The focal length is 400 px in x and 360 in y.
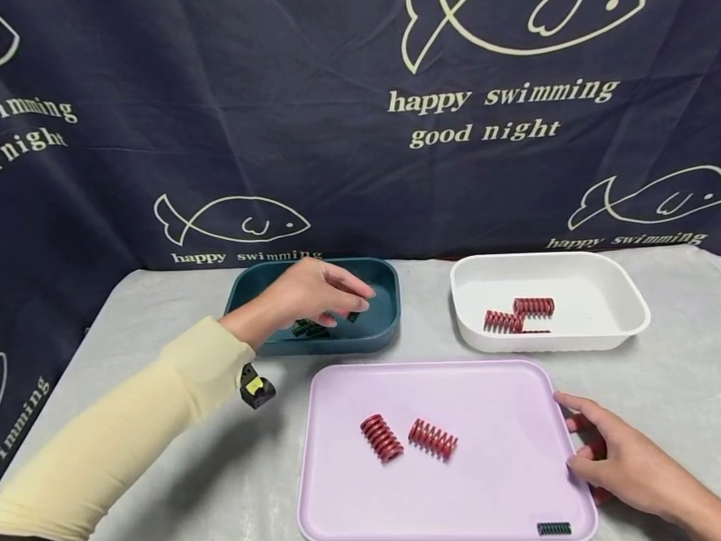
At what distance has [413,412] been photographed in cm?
48.7

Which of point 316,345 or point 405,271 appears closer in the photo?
point 316,345

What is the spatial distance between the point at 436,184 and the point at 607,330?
32.4cm

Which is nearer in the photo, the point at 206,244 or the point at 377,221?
the point at 377,221

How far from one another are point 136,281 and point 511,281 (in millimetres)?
633

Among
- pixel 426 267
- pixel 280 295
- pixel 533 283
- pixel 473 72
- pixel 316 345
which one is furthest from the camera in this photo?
pixel 426 267

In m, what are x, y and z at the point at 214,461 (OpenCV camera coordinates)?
(-0.173, 0.251, 0.469)

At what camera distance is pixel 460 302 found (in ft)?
1.951

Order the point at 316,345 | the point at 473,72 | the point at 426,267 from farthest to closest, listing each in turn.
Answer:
the point at 426,267, the point at 316,345, the point at 473,72

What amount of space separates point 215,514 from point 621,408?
48.9 cm

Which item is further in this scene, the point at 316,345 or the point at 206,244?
the point at 206,244

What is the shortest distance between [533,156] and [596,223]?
203mm

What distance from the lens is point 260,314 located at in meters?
0.375

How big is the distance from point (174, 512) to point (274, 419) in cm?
14.5

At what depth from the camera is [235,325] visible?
1.194ft

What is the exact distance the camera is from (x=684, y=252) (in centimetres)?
65.2

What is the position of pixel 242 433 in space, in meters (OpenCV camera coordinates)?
(-0.147, 0.226, 0.494)

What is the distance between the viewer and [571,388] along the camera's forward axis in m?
0.498

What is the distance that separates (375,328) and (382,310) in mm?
33

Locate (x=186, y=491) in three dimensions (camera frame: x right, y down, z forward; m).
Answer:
(-0.196, 0.276, 0.444)

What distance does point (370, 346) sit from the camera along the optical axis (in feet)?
1.768

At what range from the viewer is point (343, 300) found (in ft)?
1.440

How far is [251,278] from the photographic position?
596 millimetres
